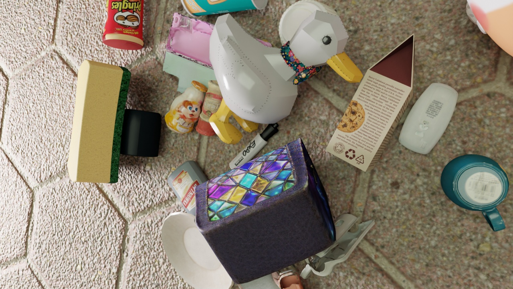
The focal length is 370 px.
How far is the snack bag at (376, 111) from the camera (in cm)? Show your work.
Endpoints: (413, 34), (346, 161)
Physical span ≈ 22.8 cm
Span in the image = sqrt((413 - 346)^2 + (161 - 34)^2) = 144 px
Distance = focal length * physical span / span in the image = 370 * 22.8 / 144 = 58.6 cm
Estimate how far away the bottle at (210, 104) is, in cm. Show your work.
Endpoints: (215, 80), (204, 135)
Physical span ≈ 11.1 cm
Span in the image = sqrt((215 - 204)^2 + (135 - 80)^2) = 56 px
Distance = focal length * physical span / span in the image = 370 * 11.1 / 56 = 73.3 cm
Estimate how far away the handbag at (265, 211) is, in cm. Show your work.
Endpoints: (206, 240), (324, 188)
Physical span ≈ 21.4 cm
Span in the image = sqrt((324 - 206)^2 + (240 - 188)^2) = 129 px
Distance = focal length * physical span / span in the image = 370 * 21.4 / 129 = 61.4 cm
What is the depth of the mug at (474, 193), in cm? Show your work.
Endpoints: (494, 160), (494, 230)
Physical span ≈ 10.1 cm
Span in the image = 230 - 160 = 70 px
Distance = focal length * physical span / span in the image = 370 * 10.1 / 70 = 53.4 cm
